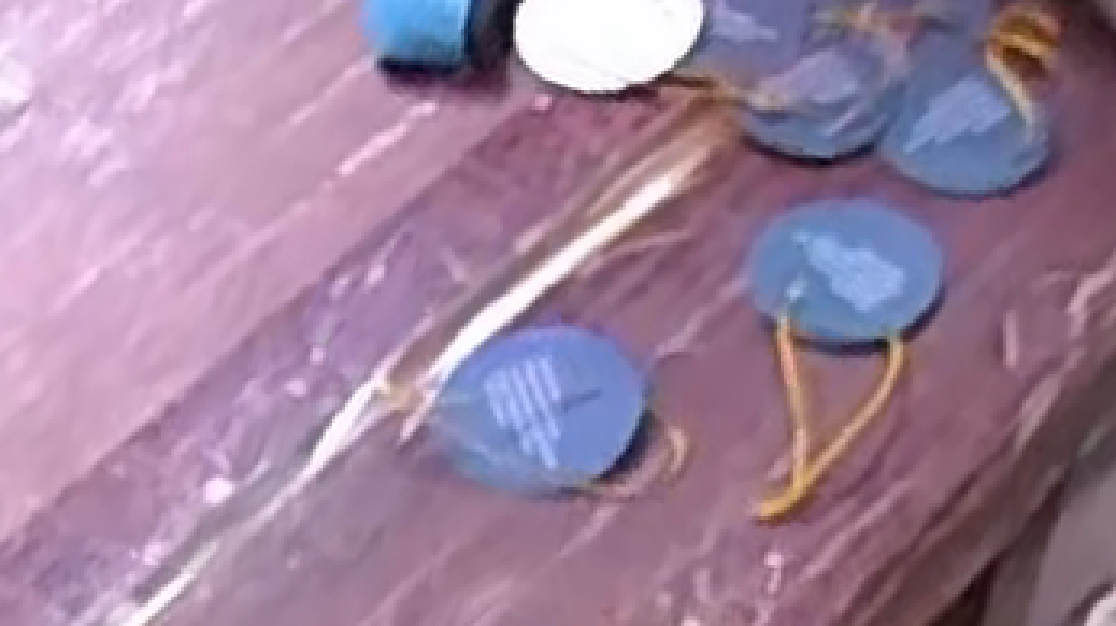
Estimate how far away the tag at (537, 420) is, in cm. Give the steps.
Endpoints: (428, 409), (649, 409)
Real size ≈ 5.8 cm
Size in the image = 649 - 428 = 221 px
Focal length ≈ 2420 px
Distance from the camera = focal length * real size / size in the image = 2420 * 5.8 / 221 = 63.5 cm
